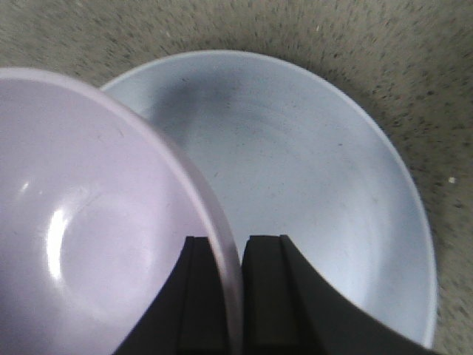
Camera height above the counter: 0.21 metres
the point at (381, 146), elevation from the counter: 0.03 metres
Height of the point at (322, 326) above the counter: 0.14 metres
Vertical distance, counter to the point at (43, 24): 0.00 metres
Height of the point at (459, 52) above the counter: 0.00 metres
